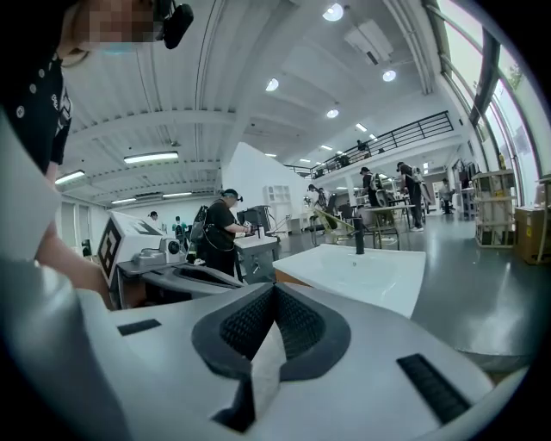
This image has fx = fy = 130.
Tell me how far into the scene the surface at x=157, y=169 sits, measured from the camera. A rough figure will do.
~2.8 meters

Tell me how far into the scene the surface at x=240, y=122 sits, measured from the camera. A rough figure will do.
~1.8 meters

Tell me how far into the scene the surface at x=236, y=269 sits, measured from the camera. A rough figure will do.
~1.9 meters

